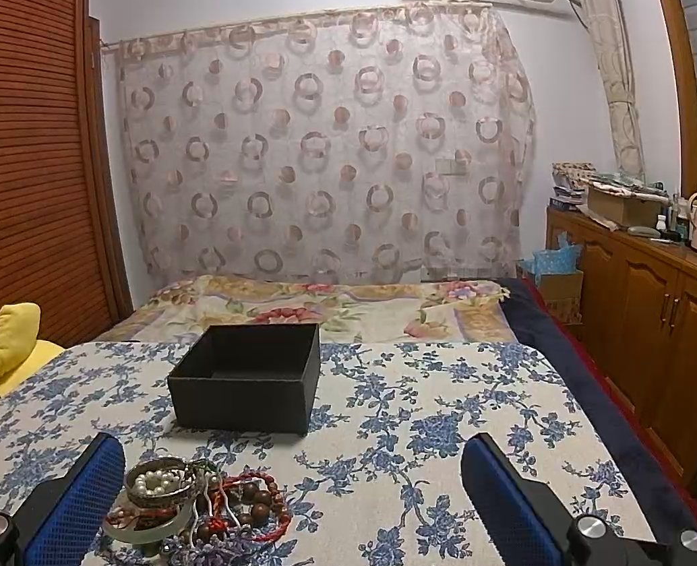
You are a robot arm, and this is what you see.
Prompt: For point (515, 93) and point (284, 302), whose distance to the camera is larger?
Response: point (515, 93)

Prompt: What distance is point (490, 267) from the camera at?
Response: ~2.3 m

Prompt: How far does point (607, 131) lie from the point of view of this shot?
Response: ~2.0 m

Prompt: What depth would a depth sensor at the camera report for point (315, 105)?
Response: ~2.1 m

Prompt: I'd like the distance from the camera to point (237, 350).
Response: ~0.5 m

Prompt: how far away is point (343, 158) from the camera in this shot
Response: ~2.2 m

